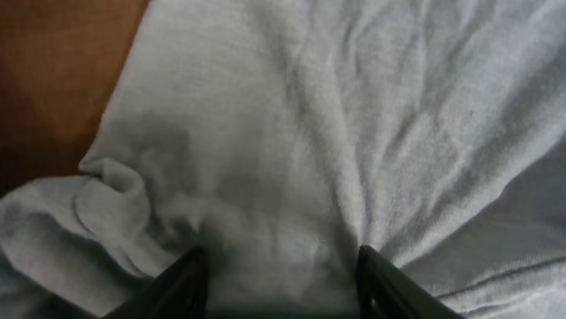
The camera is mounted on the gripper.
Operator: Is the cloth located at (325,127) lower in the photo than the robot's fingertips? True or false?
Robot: False.
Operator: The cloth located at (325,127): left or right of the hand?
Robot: right
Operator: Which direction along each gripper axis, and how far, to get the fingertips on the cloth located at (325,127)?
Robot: Right: 1.3 cm, up: 4.2 cm, forward: 1.3 cm.
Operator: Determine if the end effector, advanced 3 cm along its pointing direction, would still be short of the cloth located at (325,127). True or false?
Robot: False.
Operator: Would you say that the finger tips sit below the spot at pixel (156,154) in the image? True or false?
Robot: True.
